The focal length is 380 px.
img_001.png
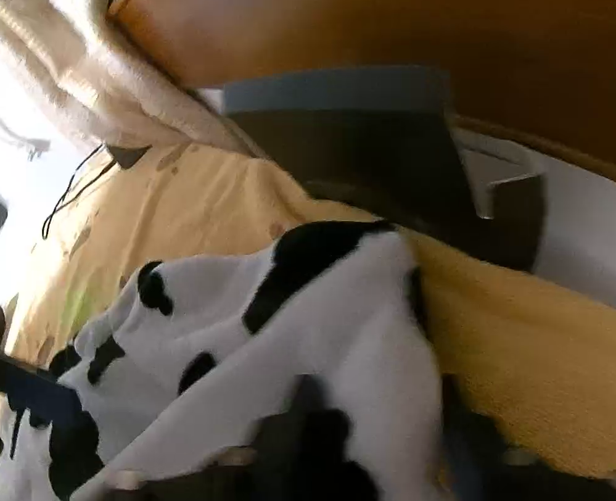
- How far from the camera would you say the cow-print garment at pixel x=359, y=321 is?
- It's 10.2 centimeters away.
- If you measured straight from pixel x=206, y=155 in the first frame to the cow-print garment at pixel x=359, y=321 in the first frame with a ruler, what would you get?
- About 24.0 centimeters.
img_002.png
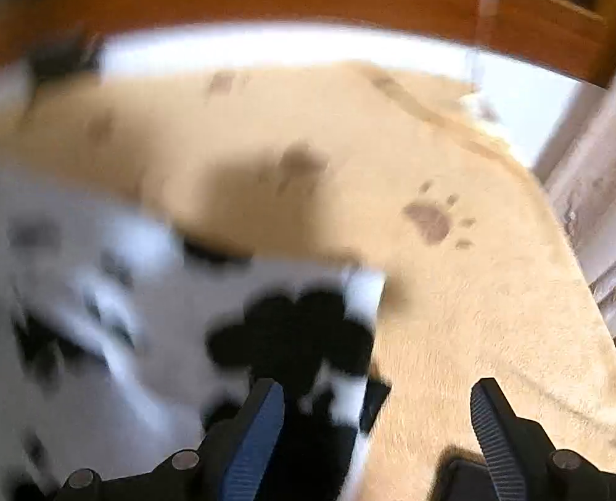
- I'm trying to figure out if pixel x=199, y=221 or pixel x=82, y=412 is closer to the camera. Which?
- It's pixel x=82, y=412.
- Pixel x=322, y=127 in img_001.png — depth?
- Maybe 11.1 centimeters.
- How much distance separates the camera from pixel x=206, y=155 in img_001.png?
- Estimated at 29.9 centimeters.
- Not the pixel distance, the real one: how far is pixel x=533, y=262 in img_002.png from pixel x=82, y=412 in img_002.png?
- Around 34.4 centimeters, point to point.
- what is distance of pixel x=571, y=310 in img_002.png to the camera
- Approximately 24.3 centimeters.
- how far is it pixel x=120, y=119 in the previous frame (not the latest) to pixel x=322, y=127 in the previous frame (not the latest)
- Just about 30.7 centimeters.
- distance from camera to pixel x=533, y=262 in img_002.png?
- Approximately 27.2 centimeters.
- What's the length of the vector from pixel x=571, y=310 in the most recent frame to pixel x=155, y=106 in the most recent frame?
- My estimate is 46.0 centimeters.
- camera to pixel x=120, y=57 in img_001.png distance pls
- Depth: 27.5 centimeters.
